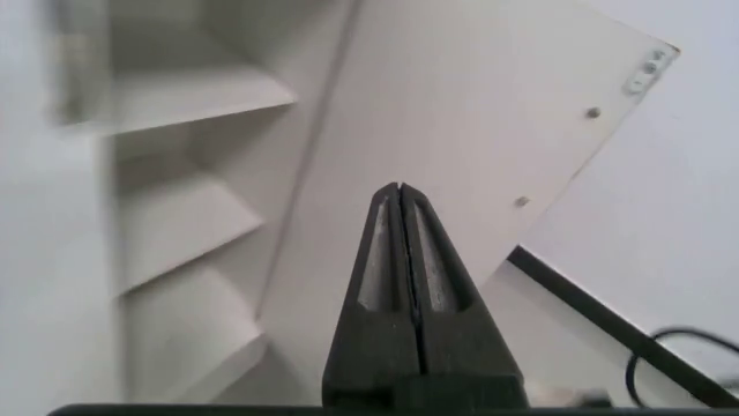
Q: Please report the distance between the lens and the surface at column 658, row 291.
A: 1025 millimeters.
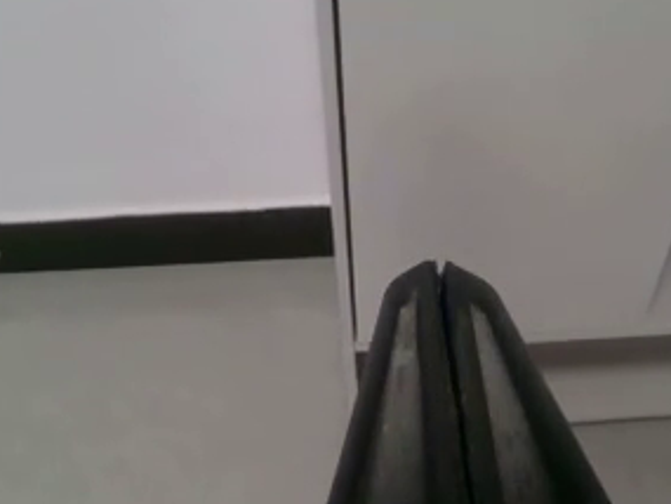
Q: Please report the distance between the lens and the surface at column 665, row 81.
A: 404 millimeters.
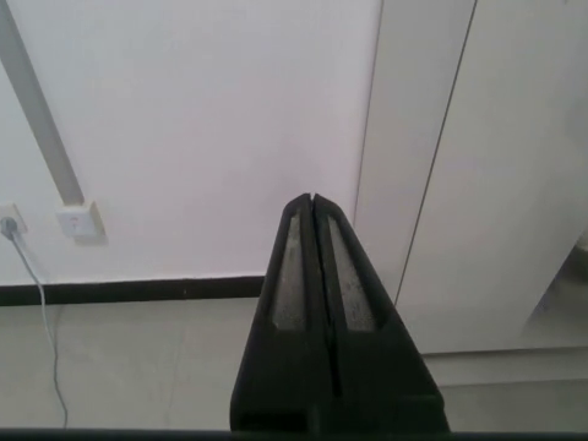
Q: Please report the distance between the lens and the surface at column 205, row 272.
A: 778 millimeters.
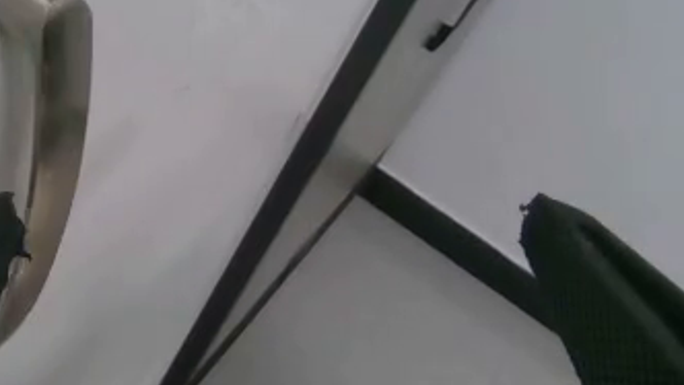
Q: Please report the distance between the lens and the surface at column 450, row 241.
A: 1237 millimeters.
